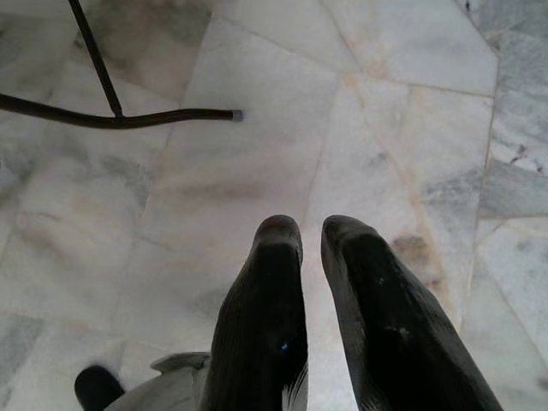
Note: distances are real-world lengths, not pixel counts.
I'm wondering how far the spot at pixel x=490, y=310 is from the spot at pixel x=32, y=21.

50.1in.

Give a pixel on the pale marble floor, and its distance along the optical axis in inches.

x=402, y=111, 28.9in

